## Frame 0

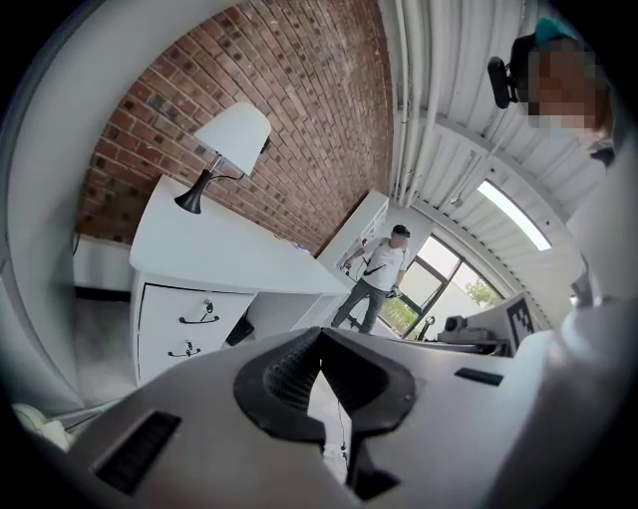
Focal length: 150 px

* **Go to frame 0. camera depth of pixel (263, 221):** 1056 mm
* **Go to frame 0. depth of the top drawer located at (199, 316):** 329 mm
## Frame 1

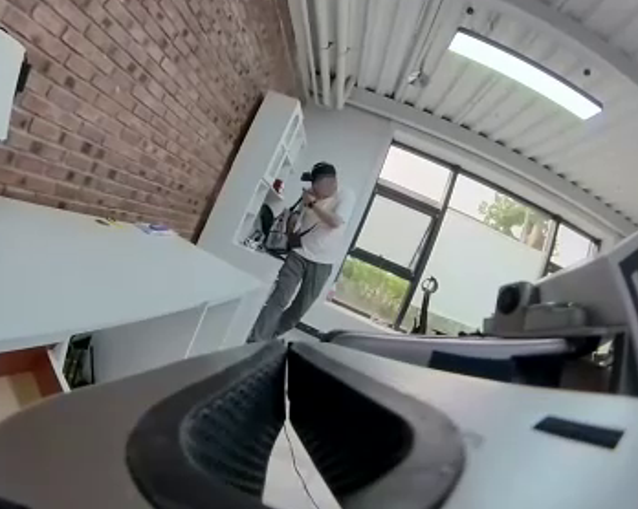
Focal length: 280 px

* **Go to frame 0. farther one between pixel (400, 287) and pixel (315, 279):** Pixel (400, 287)
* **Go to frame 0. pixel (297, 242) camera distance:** 1577 mm
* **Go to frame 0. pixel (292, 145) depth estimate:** 810 mm
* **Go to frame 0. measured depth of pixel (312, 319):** 1221 mm
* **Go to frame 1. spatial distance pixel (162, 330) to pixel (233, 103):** 1454 mm
